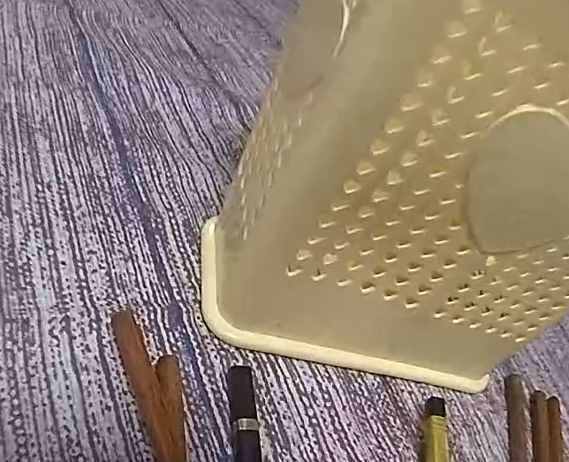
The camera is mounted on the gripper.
### How much depth separates pixel <368, 461> from pixel <145, 204>, in centimetres? Format: JSON
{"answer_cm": 4.3}

### Depth-wise, pixel <411, 170> or pixel <286, 66>: which comes first? Format: JSON
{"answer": "pixel <411, 170>"}

### depth of pixel <438, 430>
[centimetres] Format: JSON
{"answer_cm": 18.4}

